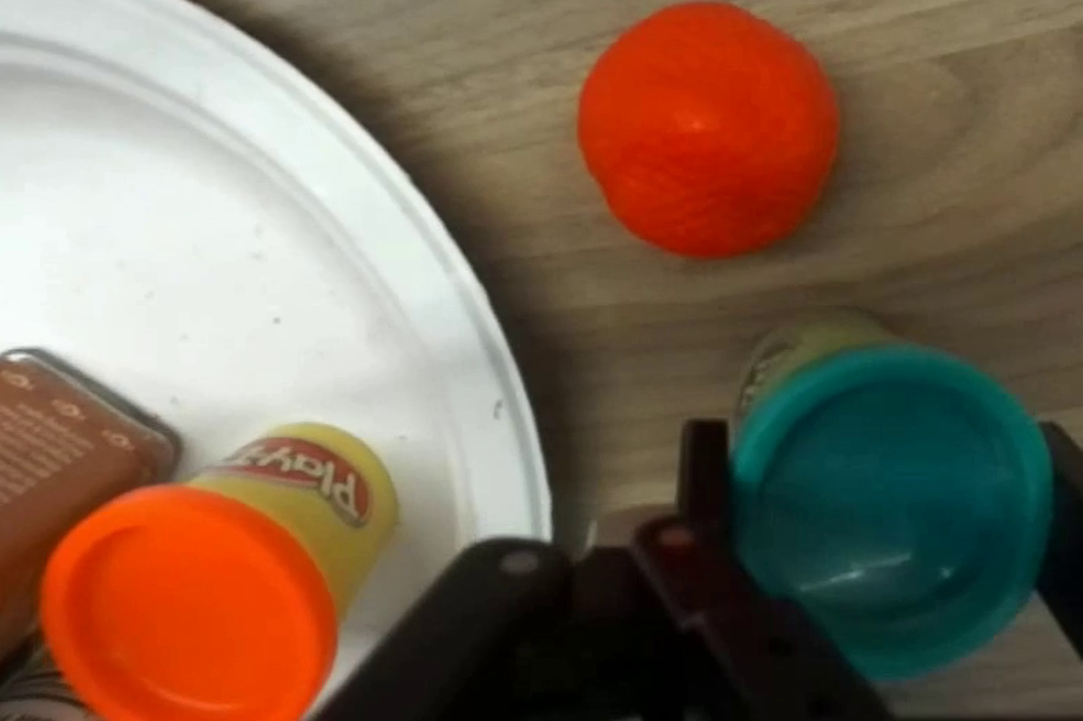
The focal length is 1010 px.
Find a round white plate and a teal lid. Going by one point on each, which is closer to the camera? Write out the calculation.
Round white plate: pixel (101, 196), depth ≈ 21.0 cm
Teal lid: pixel (889, 450), depth ≈ 15.2 cm
Compare the depths: 15.2 < 21.0
Closer to the camera: teal lid
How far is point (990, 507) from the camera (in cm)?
15.1
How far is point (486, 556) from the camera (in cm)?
11.7
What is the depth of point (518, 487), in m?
0.201
